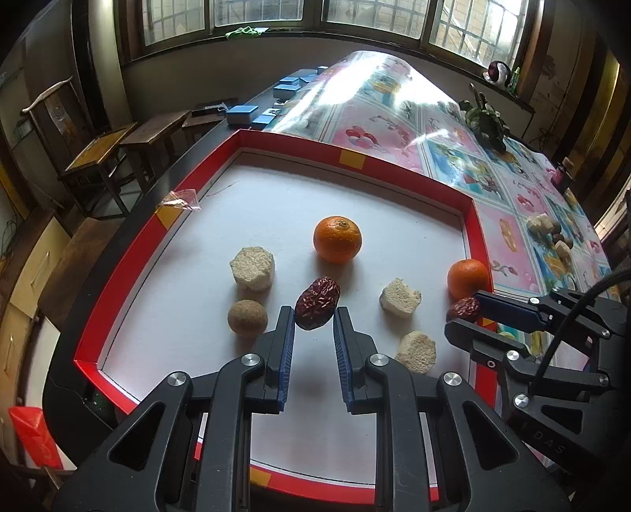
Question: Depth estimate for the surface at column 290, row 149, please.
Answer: 23.4 cm

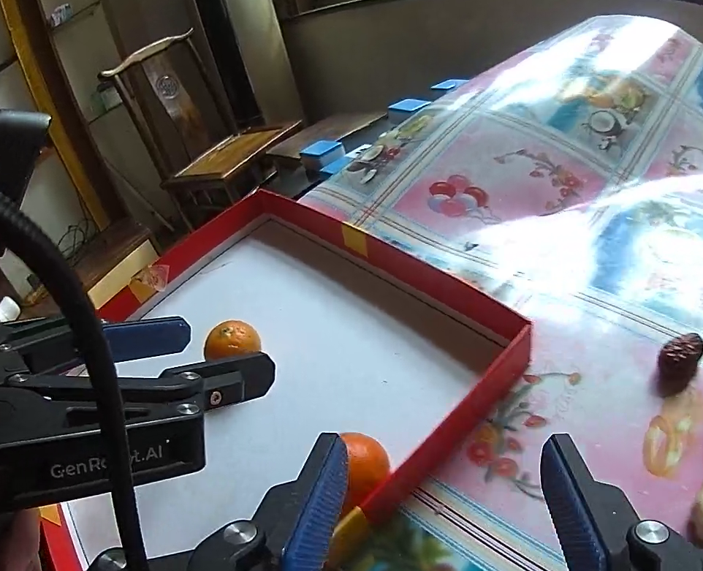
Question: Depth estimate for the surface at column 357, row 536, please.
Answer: 16.1 cm

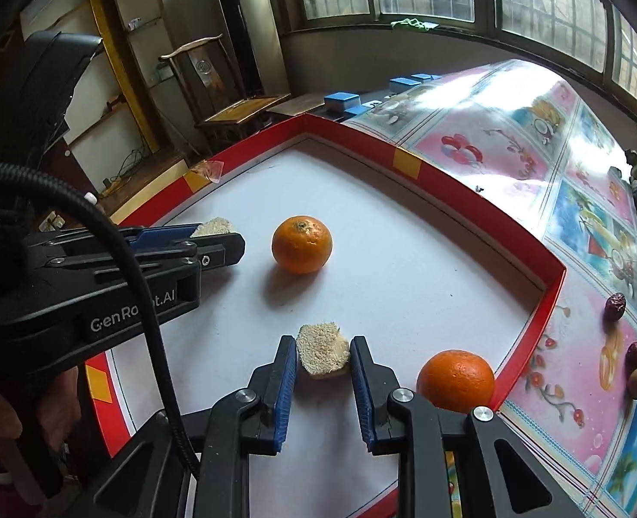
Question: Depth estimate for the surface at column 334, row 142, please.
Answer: 23.5 cm

